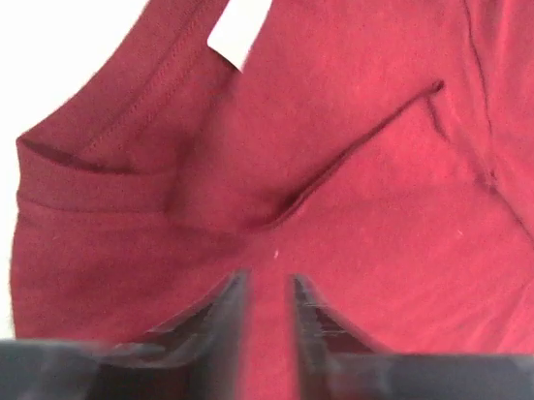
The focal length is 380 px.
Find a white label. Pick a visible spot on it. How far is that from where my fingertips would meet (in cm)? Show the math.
Where the fingertips would meet: at (268, 280), depth ≈ 14.9 cm
White label: at (238, 29), depth ≈ 15.5 cm
Ahead = object depth - fingertip depth = 15.5 - 14.9 = 0.6 cm
Right of the fingertips ≈ -1.2 cm
Down from the fingertips ≈ -10.2 cm
Straight-line distance = √(ahead² + right² + down²) = √(0.6² + (-1.2)² + (-10.2)²) = 10.3 cm
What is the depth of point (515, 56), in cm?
24.5
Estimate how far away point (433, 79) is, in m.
0.221
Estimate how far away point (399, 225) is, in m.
0.264
